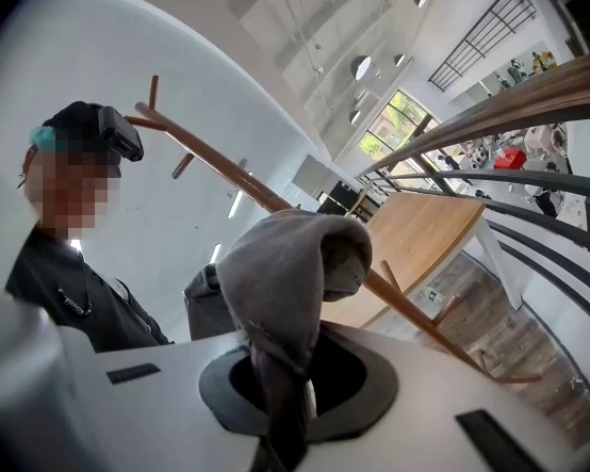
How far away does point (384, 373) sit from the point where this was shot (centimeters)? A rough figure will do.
5
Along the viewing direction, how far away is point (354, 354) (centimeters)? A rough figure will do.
6
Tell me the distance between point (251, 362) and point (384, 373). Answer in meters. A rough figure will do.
0.06
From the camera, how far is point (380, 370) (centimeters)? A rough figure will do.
5
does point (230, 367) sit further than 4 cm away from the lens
yes
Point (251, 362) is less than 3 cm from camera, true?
no
